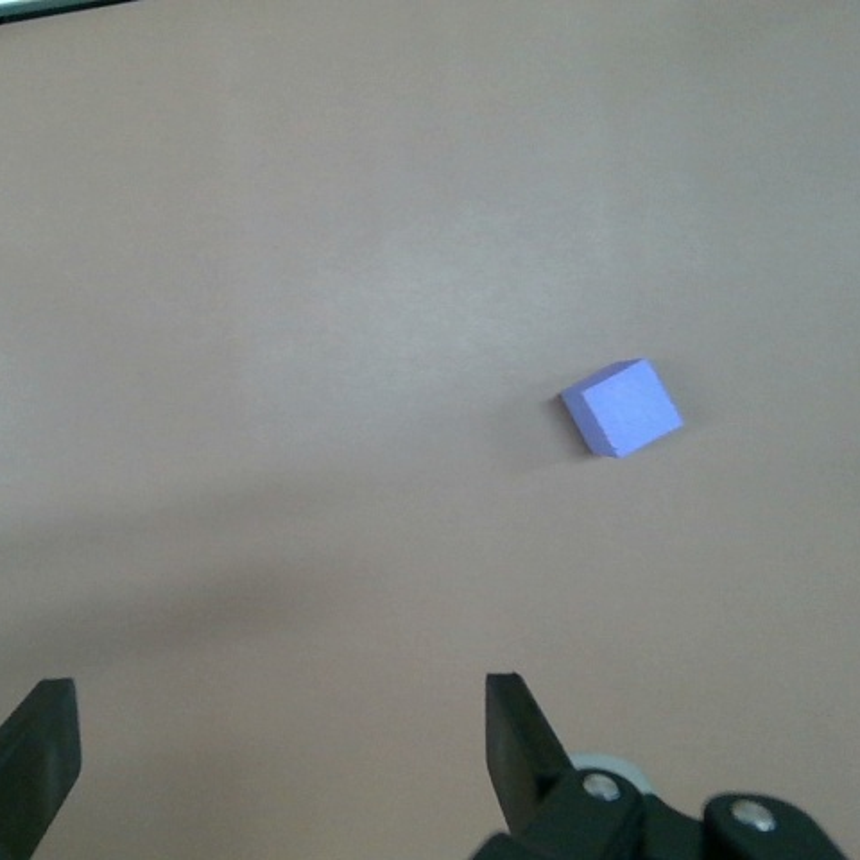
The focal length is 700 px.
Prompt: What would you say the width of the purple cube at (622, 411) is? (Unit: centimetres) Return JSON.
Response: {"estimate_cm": 7.3}

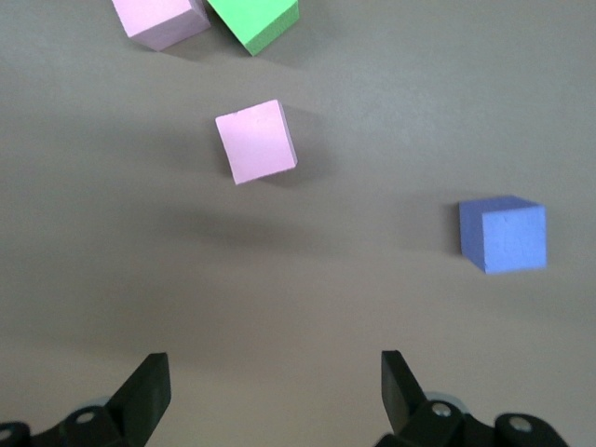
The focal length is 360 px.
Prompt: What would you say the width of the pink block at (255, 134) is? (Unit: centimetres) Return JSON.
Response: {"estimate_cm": 6.0}

